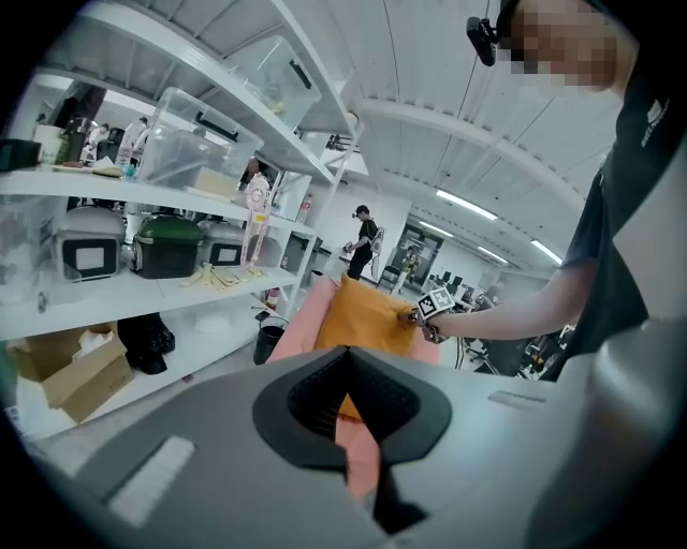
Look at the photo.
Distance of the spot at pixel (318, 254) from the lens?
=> The distance from the camera to the spot at pixel (318, 254) is 466.1 centimeters.
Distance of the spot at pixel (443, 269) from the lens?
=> The distance from the camera to the spot at pixel (443, 269) is 434.4 centimeters.
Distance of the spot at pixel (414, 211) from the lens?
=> The distance from the camera to the spot at pixel (414, 211) is 440.6 centimeters.
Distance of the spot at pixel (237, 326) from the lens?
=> The distance from the camera to the spot at pixel (237, 326) is 103.4 centimeters.
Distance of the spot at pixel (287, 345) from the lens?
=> The distance from the camera to the spot at pixel (287, 345) is 51.9 centimeters.
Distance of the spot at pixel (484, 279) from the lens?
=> The distance from the camera to the spot at pixel (484, 279) is 407.4 centimeters.
